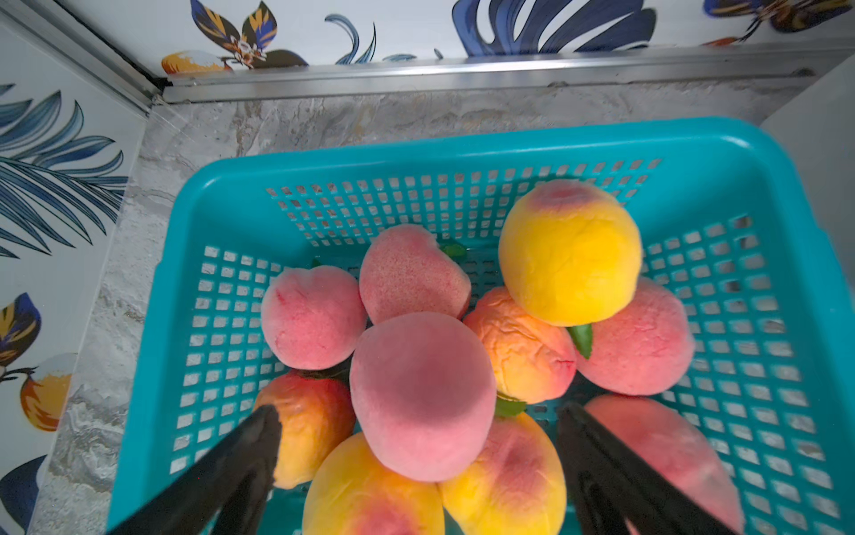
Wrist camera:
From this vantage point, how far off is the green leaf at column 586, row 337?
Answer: About 18.2 cm from the camera.
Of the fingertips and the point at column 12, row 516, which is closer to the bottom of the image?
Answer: The point at column 12, row 516 is nearer the bottom of the image than the fingertips.
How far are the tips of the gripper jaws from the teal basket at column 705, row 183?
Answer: Around 20.3 cm to the teal basket at column 705, row 183.
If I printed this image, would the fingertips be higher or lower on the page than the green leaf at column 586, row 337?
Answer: The fingertips are lower in the image.
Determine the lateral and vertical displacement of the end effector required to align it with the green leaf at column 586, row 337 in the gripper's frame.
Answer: It's 10.1 cm right and 3.7 cm down in the gripper's frame.
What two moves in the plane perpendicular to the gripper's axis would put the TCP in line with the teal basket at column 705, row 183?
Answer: Move 16.6 cm right and 4.4 cm up.
